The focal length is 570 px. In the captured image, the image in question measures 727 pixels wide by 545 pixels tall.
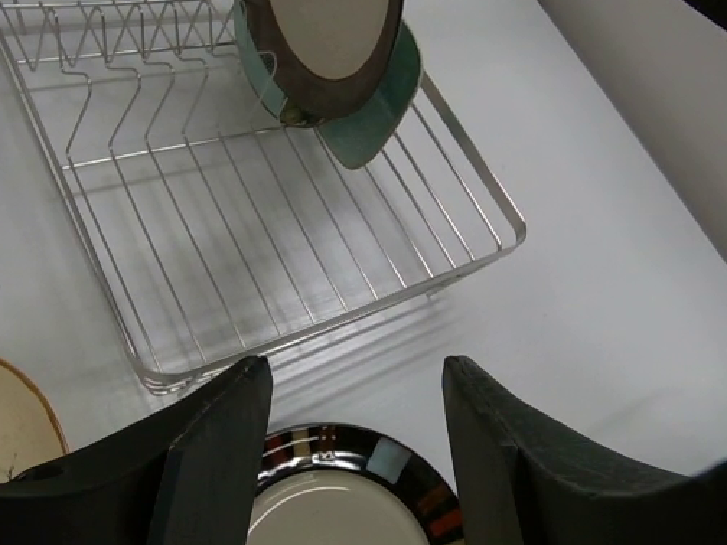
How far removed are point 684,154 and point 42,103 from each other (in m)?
0.745

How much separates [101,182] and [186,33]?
197 mm

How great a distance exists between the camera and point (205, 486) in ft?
0.306

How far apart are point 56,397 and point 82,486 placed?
14.18 inches

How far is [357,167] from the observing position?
0.506m

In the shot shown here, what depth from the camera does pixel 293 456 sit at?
387mm

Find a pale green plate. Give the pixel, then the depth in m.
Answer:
(384, 111), 0.453 m

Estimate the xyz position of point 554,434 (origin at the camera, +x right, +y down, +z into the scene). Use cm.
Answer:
(3.0, 2.6, 8.8)

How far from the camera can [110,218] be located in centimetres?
45.0

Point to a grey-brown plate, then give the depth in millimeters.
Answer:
[322, 22], 380 millimeters

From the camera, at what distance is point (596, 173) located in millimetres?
689

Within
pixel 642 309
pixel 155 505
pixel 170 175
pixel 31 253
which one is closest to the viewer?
pixel 155 505

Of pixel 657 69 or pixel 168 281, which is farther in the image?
pixel 657 69

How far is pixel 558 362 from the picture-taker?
0.531 metres

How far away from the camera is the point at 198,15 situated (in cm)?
58.8

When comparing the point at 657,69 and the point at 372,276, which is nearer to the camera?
the point at 372,276

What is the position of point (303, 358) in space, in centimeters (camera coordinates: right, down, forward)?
(-4.7, 6.8, 44.6)

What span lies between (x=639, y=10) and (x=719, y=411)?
0.526m

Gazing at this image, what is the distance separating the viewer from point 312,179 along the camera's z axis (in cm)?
53.4
